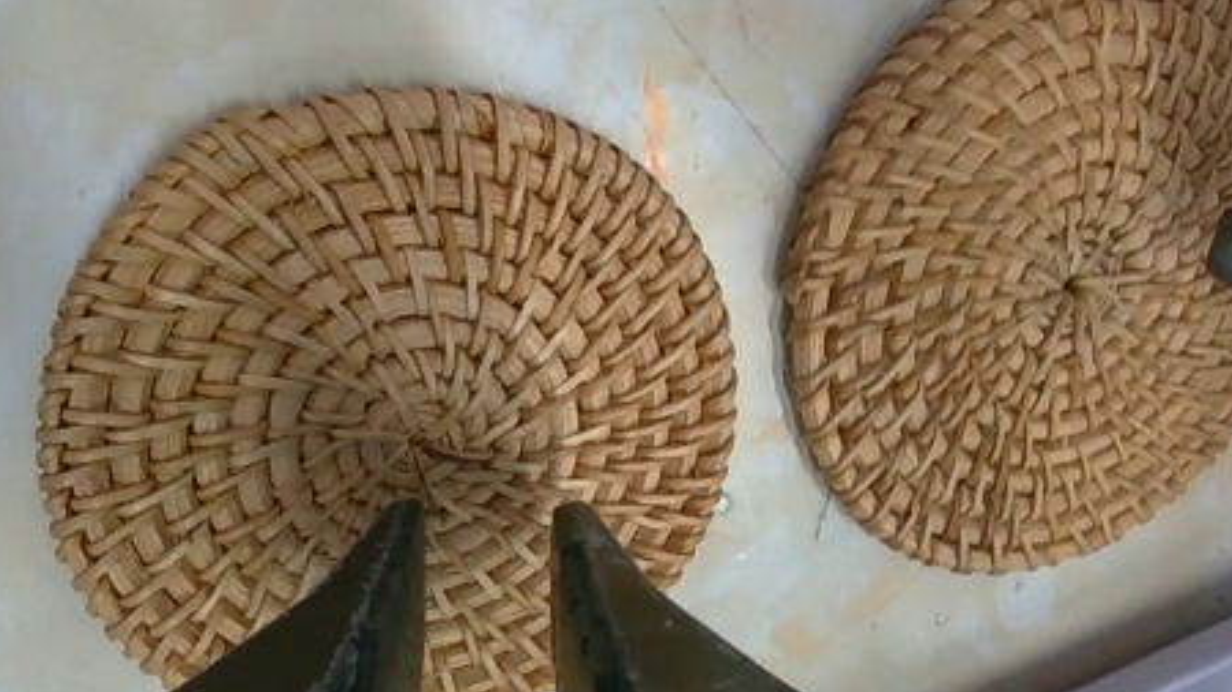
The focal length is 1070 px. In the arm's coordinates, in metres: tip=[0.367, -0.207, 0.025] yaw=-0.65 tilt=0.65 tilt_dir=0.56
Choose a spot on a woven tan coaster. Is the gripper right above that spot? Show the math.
Woven tan coaster: at (1025, 362)
Spot straight below the gripper: (477, 512)
Error right in the image ≈ 0.094 m
Error up in the image ≈ 0.015 m
Image right, in the arm's axes = (cos(yaw), sin(yaw)) = (cos(-0.65), sin(-0.65)) = (0.796, -0.605)
Image up, in the arm's axes = (-sin(yaw), cos(yaw)) = (0.605, 0.796)
Move = error right * image right + error up * image up = 0.094 * (0.796, -0.605) + 0.015 * (0.605, 0.796) = (0.084, -0.045) m
Goal = tip + move = (0.367, -0.207) + (0.084, -0.045) = (0.451, -0.252) m
Length of the move = sqrt(0.084^2 + (-0.045)^2) = 0.095 m
Lined up (within 0.02 m)? 0.095 >= 0.02, so no
